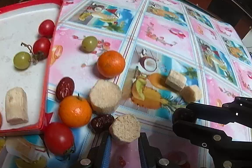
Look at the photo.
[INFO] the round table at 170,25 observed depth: 28.6 centimeters.
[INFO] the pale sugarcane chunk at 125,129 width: 2.7 centimeters.
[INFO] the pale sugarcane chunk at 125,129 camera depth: 11.2 centimeters.
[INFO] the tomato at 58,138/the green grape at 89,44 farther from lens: The green grape.
